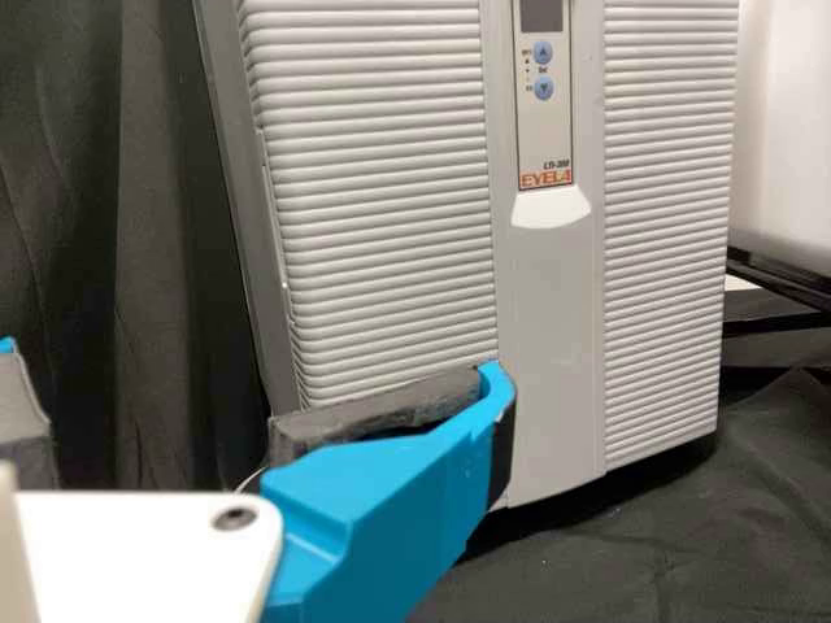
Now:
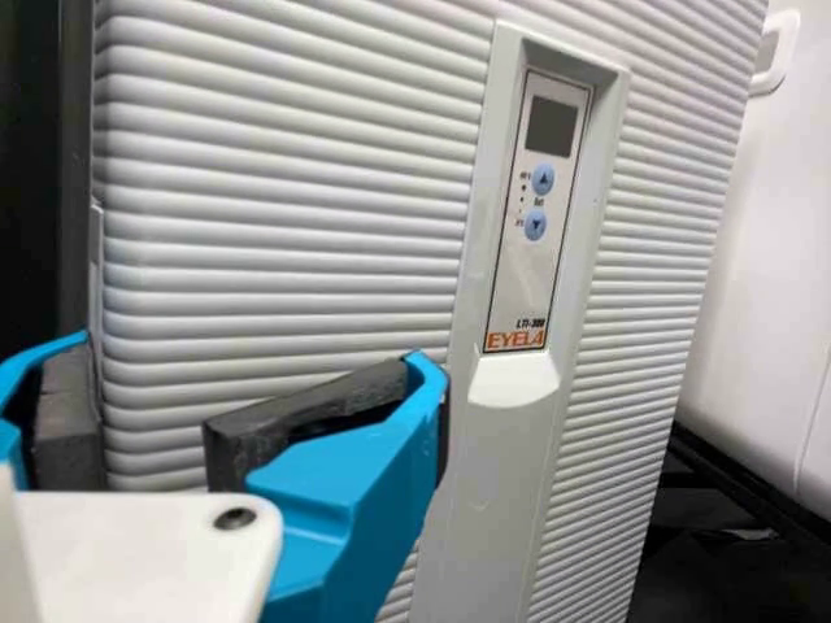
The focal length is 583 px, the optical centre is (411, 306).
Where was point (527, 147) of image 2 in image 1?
[524, 30]
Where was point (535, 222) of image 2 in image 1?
[543, 85]
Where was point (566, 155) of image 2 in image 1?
[560, 30]
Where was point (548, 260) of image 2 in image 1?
[561, 111]
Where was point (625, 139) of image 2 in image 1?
[611, 5]
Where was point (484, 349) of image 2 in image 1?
[520, 188]
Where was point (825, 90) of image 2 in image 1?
out of view
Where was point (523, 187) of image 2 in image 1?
[527, 61]
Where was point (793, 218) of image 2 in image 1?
[804, 34]
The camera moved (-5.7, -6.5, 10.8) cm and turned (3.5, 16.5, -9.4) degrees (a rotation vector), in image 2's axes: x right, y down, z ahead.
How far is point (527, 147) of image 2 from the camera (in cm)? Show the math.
Match in image 1: (524, 30)
Lens distortion: small
With the camera's turn undone = (524, 30) rotated by (-3.5, -16.5, 9.4) degrees = (393, 86)
Shift in x = 393 - 527 = -134 px
Pixels from centre = 393 - 411 = -18 px
Depth = (focal length * move right - pixels from centre * move ahead) / shift = (583 * (-5.7) - (-18) * 10.8) / (-134) = (-3323.1 - (-194.4)) / (-134) = -3128.7 / (-134) = 23.3 cm
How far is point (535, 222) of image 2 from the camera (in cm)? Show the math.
Match in image 1: (543, 85)
Lens distortion: small
With the camera's turn undone = (543, 85) rotated by (-3.5, -16.5, 9.4) degrees = (402, 141)
Shift in x = 402 - 535 = -133 px
Pixels from centre = 402 - 411 = -9 px
Depth = (focal length * move right - pixels from centre * move ahead) / shift = (583 * (-5.7) - (-9) * 10.8) / (-133) = (-3323.1 - (-97.2)) / (-133) = -3225.9 / (-133) = 24.3 cm
